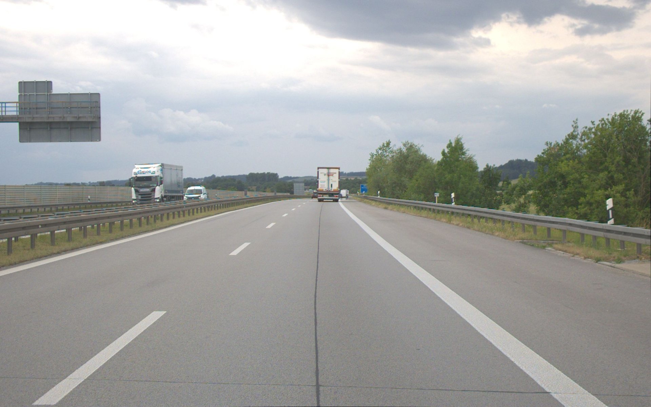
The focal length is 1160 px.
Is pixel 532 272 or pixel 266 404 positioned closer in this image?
pixel 266 404

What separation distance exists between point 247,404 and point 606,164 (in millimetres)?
36210

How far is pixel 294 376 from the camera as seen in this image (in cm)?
931

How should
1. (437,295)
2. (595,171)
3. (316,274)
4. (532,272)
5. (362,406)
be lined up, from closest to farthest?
(362,406) < (437,295) < (316,274) < (532,272) < (595,171)

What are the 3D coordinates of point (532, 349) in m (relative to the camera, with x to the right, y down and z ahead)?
(1.98, 1.41, 11.01)

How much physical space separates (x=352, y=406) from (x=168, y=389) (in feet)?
4.78

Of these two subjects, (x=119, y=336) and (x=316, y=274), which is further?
(x=316, y=274)

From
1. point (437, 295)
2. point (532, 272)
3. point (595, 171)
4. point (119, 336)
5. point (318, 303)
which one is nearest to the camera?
point (119, 336)

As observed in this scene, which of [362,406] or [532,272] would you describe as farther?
[532,272]

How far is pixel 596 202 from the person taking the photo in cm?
4220

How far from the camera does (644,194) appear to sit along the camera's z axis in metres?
40.2

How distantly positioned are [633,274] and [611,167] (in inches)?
888

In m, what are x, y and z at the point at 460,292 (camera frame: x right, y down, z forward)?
(1.98, 1.34, 16.79)

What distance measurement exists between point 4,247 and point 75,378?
18253 millimetres

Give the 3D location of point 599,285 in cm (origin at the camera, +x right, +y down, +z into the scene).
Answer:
(434, 134, 1826)

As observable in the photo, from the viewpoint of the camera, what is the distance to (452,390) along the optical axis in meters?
8.63

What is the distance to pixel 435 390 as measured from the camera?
28.6 ft

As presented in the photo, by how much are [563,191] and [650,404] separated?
36116 millimetres

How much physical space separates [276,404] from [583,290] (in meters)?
10.3

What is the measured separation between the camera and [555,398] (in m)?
8.44

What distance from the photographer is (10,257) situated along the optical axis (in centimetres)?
2277

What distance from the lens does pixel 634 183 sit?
137 feet

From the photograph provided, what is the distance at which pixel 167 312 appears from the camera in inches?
543
